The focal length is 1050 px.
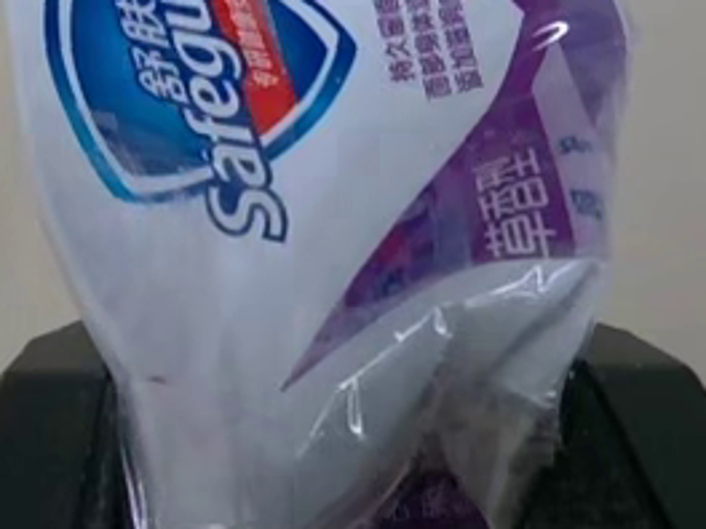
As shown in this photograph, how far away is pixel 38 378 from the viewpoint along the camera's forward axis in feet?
0.24

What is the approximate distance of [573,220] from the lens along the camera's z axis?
0.276 feet

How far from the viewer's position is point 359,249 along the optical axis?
82mm

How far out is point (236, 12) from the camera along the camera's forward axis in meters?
0.09

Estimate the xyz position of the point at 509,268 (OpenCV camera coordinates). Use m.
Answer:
(0.012, 0.000, 0.081)

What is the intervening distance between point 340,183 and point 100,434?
28mm

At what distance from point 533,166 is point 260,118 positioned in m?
0.02

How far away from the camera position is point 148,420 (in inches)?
2.95

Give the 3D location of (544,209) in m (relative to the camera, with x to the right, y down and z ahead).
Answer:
(0.015, -0.004, 0.085)

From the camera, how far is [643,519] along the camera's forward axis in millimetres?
69

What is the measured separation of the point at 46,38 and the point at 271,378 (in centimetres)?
3.7

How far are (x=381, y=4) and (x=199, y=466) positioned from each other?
0.04 metres

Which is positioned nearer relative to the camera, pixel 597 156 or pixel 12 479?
pixel 12 479

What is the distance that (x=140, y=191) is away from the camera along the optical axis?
0.270 ft

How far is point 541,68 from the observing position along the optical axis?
9.3 centimetres

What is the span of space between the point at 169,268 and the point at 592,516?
3.5 centimetres

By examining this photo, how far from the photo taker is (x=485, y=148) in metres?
0.09

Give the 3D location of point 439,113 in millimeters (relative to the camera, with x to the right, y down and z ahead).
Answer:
(7, -13, 89)

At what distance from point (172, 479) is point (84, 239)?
0.02m
